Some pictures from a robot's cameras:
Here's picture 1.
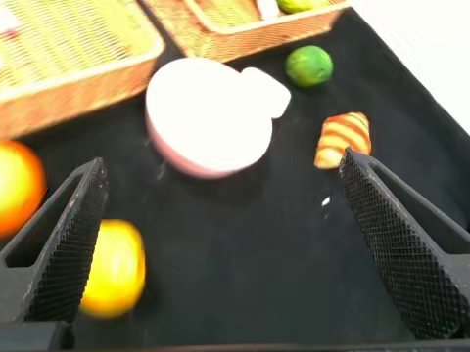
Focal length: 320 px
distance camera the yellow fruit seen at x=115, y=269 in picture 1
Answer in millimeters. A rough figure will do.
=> 239mm
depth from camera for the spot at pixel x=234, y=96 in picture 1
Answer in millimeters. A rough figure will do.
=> 390mm
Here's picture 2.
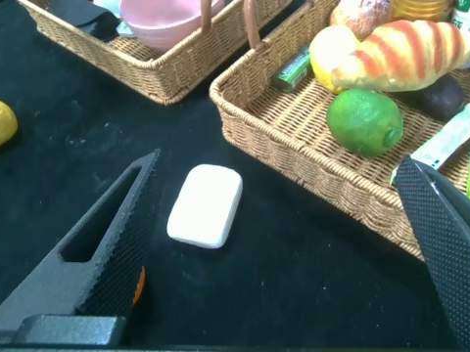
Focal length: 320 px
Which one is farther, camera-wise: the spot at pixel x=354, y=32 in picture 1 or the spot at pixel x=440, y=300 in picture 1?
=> the spot at pixel x=354, y=32 in picture 1
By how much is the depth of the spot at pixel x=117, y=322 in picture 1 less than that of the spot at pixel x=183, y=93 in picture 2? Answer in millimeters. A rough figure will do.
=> 173mm
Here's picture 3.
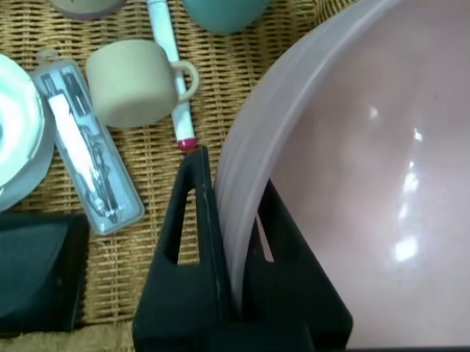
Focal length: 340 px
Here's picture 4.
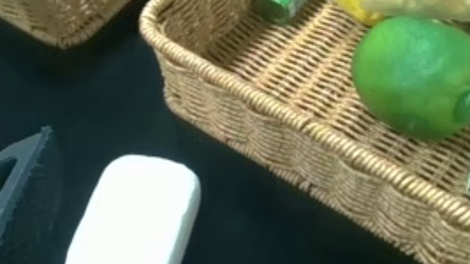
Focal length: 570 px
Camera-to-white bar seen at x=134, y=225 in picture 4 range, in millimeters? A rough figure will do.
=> 318mm
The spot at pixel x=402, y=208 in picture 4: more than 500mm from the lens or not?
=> no
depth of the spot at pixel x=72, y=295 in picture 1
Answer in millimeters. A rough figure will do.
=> 84mm
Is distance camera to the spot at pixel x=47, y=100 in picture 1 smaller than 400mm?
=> yes
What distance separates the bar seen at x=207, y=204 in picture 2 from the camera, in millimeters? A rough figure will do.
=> 325mm
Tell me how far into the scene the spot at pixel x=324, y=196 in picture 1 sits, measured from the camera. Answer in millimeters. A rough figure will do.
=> 470mm
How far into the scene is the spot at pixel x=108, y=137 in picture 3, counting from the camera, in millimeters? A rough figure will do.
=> 224mm
